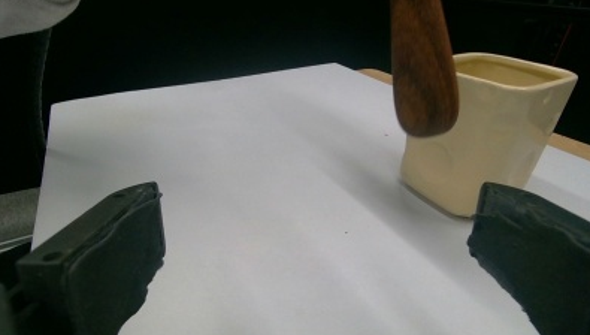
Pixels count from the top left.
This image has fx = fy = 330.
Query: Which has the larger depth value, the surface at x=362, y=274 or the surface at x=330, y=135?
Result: the surface at x=330, y=135
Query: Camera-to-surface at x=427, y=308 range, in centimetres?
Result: approx. 19.2 centimeters
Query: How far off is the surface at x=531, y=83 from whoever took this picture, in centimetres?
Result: approx. 25.4 centimeters
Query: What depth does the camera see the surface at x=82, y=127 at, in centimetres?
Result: approx. 38.8 centimeters
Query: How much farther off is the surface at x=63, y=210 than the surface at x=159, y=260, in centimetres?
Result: approx. 17.7 centimeters
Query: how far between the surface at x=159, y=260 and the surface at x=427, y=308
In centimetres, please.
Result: approx. 16.8 centimeters
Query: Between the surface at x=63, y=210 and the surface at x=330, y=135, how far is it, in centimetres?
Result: approx. 27.5 centimeters
